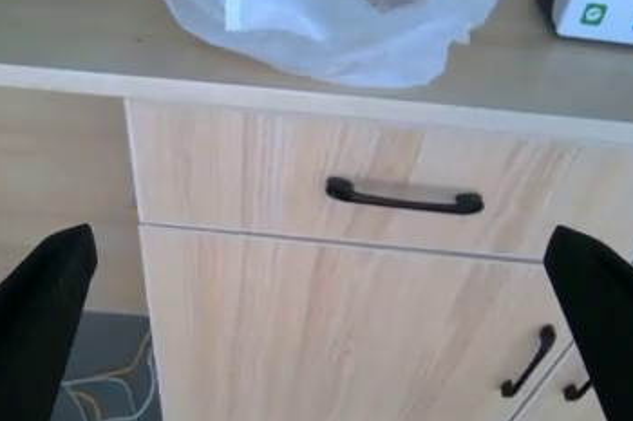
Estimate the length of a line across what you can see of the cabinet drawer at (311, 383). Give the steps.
True size ~ 44.3 cm
Edges: (159, 371), (522, 400)
Size in the image = sqrt((522 - 159)**2 + (400 - 371)**2) = 364 px
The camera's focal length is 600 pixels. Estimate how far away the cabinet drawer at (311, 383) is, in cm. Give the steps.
Depth = focal length * true size / size in the image = 600 * 44.3 / 364 = 73.0 cm
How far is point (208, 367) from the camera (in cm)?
70.9
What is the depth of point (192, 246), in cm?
55.7
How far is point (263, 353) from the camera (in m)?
0.681
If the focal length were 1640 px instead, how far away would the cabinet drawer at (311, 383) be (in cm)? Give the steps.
Depth = focal length * true size / size in the image = 1640 * 44.3 / 364 = 199.6 cm
